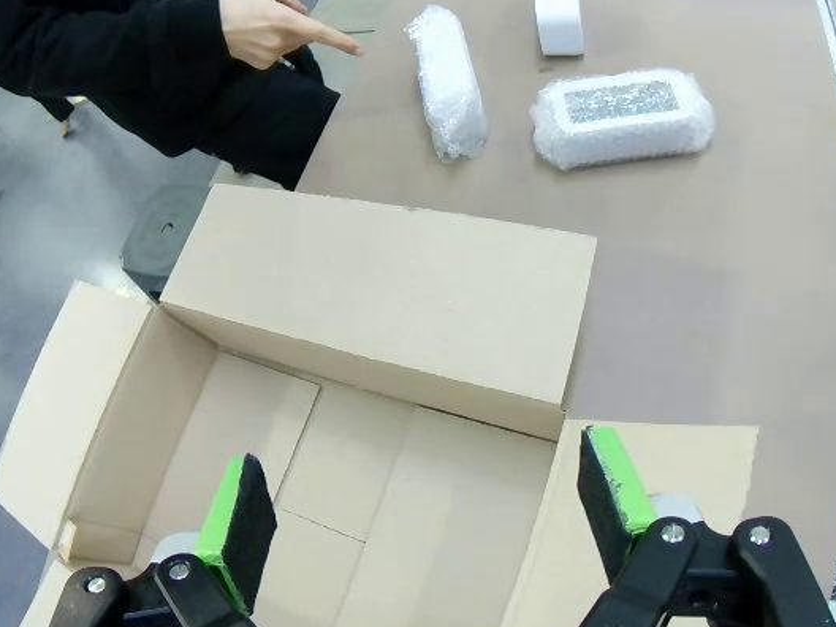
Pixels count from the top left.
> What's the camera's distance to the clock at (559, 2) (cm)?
Roughly 54.6 cm.
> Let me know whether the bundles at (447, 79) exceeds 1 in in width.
Yes.
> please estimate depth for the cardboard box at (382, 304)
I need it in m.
The camera is 0.404 m from the cardboard box at (382, 304).
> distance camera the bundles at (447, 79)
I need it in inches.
Close to 20.6 in.
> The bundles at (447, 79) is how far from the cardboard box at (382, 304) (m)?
About 0.251 m.
